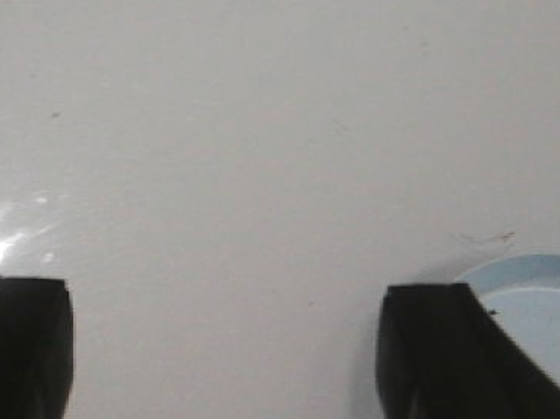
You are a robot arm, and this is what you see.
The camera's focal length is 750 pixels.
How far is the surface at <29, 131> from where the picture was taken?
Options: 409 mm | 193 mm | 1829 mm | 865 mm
409 mm
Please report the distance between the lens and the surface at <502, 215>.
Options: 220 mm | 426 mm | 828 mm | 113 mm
426 mm
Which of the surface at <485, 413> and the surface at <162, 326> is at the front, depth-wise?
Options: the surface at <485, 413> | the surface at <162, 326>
the surface at <485, 413>
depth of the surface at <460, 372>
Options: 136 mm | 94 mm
94 mm
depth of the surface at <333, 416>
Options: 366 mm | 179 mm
366 mm
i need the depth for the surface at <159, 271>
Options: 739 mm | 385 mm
385 mm
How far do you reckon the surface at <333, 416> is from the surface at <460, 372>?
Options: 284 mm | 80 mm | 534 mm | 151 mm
284 mm
